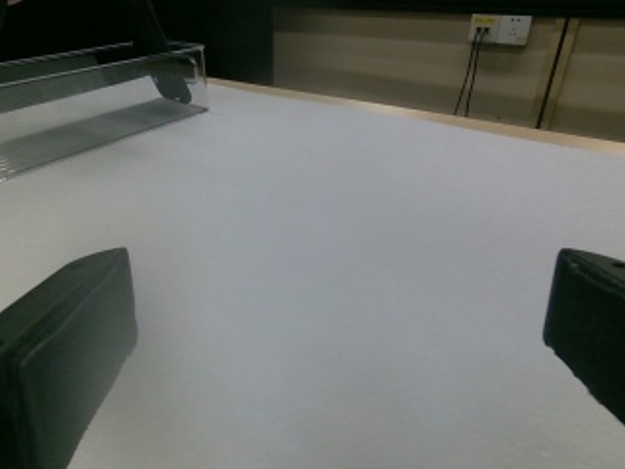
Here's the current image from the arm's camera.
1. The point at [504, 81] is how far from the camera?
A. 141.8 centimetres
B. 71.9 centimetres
A
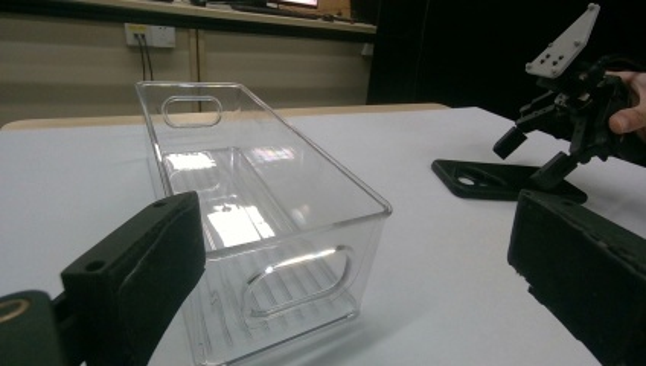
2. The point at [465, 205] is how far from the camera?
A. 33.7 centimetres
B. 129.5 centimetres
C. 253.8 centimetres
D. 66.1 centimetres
A
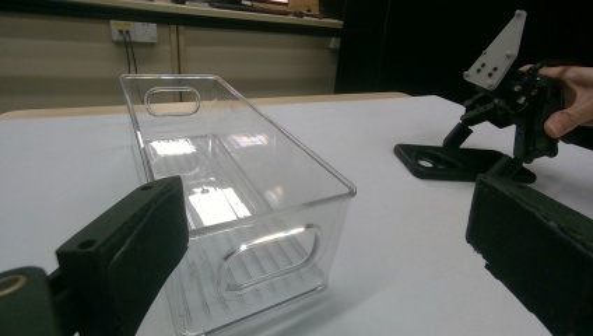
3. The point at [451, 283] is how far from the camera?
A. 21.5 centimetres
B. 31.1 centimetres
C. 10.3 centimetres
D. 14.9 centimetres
A
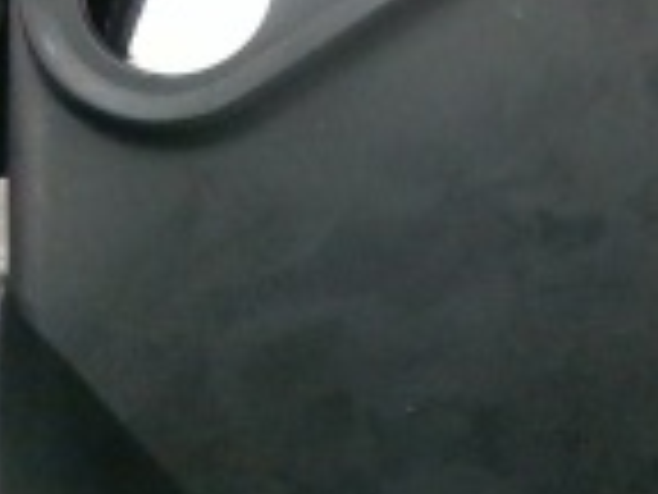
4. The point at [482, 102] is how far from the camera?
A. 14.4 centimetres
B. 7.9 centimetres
B
